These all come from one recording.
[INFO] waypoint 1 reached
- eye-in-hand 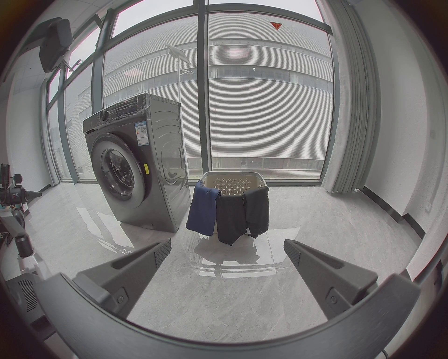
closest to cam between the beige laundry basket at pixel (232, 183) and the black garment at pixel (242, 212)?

the black garment

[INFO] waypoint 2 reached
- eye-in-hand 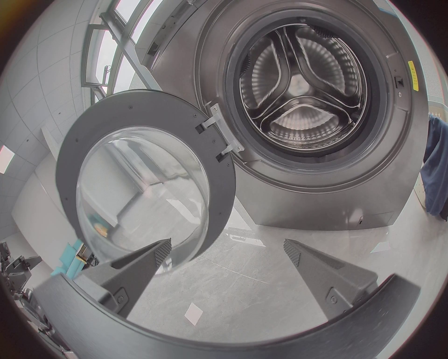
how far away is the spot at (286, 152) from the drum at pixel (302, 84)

29.5cm

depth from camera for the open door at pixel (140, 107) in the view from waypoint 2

18.7cm

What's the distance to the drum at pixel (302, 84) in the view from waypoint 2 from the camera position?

31.9cm

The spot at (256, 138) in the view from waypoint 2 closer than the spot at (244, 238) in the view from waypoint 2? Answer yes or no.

yes

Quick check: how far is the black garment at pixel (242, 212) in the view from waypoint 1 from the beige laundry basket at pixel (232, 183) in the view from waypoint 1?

28.2cm

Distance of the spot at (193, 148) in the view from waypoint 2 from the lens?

25.0cm

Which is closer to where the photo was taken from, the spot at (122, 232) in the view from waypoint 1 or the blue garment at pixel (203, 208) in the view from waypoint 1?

the blue garment at pixel (203, 208) in the view from waypoint 1

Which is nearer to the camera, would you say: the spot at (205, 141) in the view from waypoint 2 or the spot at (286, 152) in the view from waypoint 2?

the spot at (205, 141) in the view from waypoint 2

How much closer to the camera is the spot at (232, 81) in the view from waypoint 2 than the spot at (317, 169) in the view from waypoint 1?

113.5cm

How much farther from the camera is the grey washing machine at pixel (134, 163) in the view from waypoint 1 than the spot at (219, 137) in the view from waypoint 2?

23.2cm

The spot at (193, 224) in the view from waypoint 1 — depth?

66.1cm

